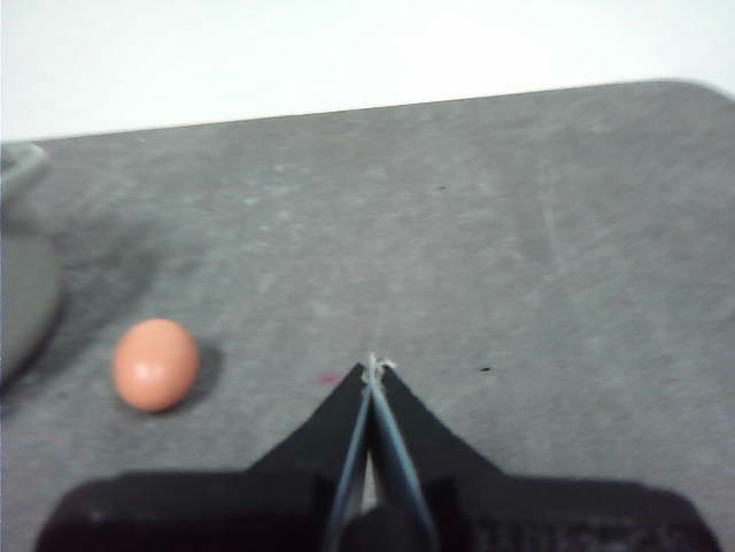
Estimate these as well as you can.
> How much distance separates the camera from the egg at (154, 363)? Use a full sentence.
From where the picture was taken, the egg at (154, 363) is about 272 mm away.
> Give the 3D distance separating the spot at pixel (703, 392) and the spot at pixel (605, 77). Use a full sentence.
Between the spot at pixel (703, 392) and the spot at pixel (605, 77), the distance is 563 mm.
> distance camera the spot at pixel (170, 265)
Use a full sentence.
The spot at pixel (170, 265) sits 417 mm from the camera.
> Distance from the egg at (154, 363) to the spot at pixel (170, 265)? Use a full sentence.
The spot at pixel (170, 265) and the egg at (154, 363) sit about 163 mm from each other.
> Tell me the distance from the viewpoint to the spot at pixel (605, 77). Use a full sentence.
The spot at pixel (605, 77) is at a depth of 701 mm.
> Work out how far the spot at pixel (577, 360) is from the spot at pixel (149, 183). Use a full sentence.
Measured point to point, the spot at pixel (577, 360) and the spot at pixel (149, 183) are 475 mm apart.
